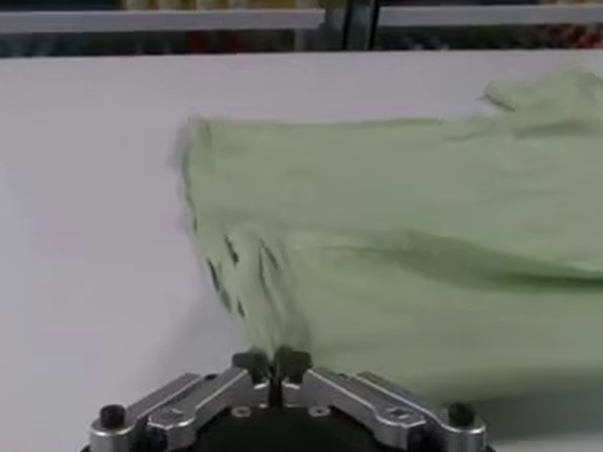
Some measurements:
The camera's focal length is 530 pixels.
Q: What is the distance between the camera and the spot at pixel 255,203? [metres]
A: It's roughly 0.370m from the lens.
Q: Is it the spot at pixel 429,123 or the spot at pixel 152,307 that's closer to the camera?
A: Pretty sure it's the spot at pixel 152,307.
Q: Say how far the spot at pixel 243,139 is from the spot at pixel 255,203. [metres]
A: About 0.093m.
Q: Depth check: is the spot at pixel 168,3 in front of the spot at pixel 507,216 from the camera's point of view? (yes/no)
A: No
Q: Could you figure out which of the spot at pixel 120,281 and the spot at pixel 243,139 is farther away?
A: That's the spot at pixel 243,139.
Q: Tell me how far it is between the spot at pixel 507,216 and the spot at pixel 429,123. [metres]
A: I'd say 0.142m.
